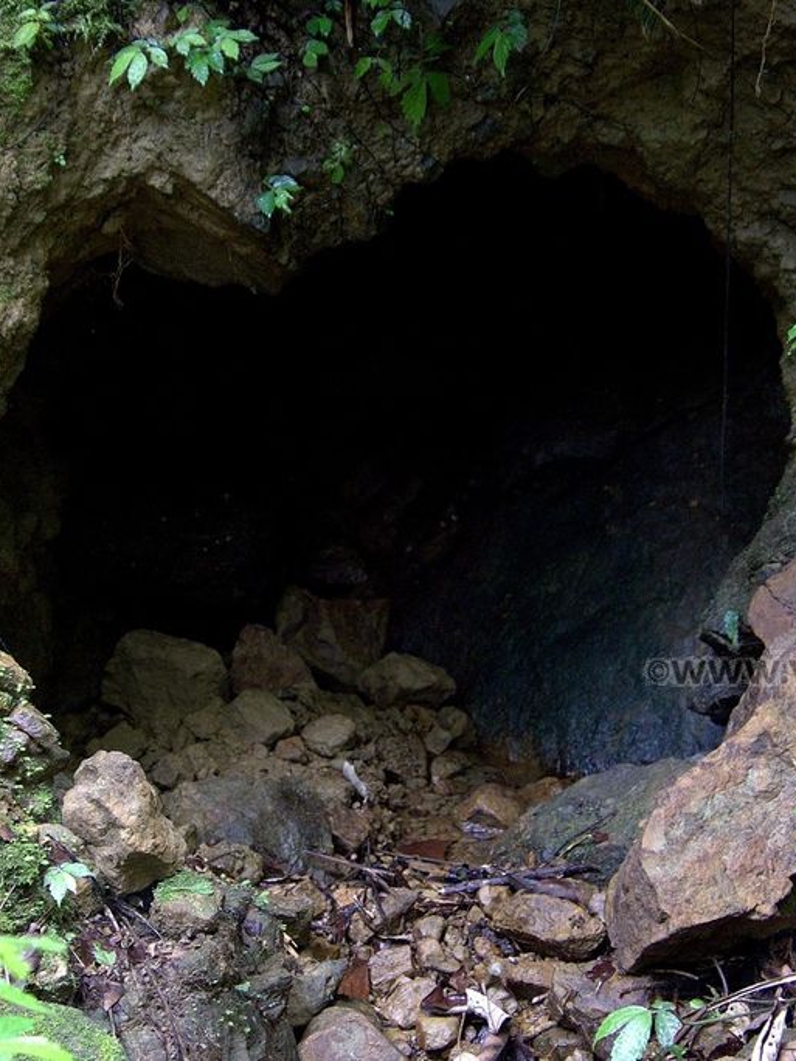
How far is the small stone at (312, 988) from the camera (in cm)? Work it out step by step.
Edges: (286, 1013), (346, 961)
Real size: about 25.3 cm
Size in the image = sqrt((346 - 286)^2 + (1013 - 961)^2) = 79 px
Focal length: about 1080 px
Distance from the camera = focal length * real size / size in the image = 1080 * 25.3 / 79 = 345.9 cm
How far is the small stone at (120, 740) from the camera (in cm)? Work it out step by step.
Edges: (94, 740), (146, 752)
Real size: about 25.2 cm
Size in the image = sqrt((146 - 94)^2 + (752 - 740)^2) = 53 px
Distance from the camera = focal length * real size / size in the image = 1080 * 25.2 / 53 = 513.5 cm
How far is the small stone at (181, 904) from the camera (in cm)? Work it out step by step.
Edges: (149, 909), (222, 909)
Real size: about 21.4 cm
Size in the image = 222 - 149 = 73 px
Distance from the camera = focal length * real size / size in the image = 1080 * 21.4 / 73 = 316.6 cm
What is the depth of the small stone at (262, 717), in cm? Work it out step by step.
Edges: (230, 717), (294, 718)
Real size: about 31.0 cm
Size in the image = sqrt((294 - 230)^2 + (718 - 717)^2) = 64 px
Distance from the camera = focal length * real size / size in the image = 1080 * 31.0 / 64 = 523.1 cm
